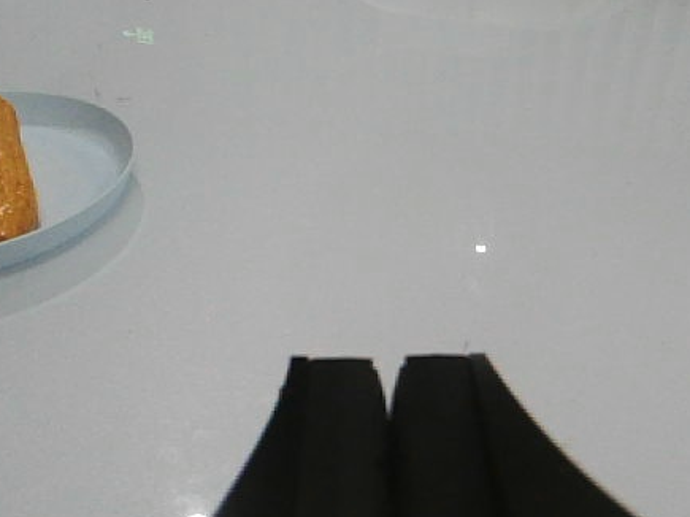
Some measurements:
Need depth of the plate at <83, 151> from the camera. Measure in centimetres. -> 49.1 centimetres.
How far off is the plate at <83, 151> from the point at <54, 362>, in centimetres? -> 18.7 centimetres.
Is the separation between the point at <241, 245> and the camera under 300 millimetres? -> No.
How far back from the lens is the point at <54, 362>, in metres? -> 0.346 metres.
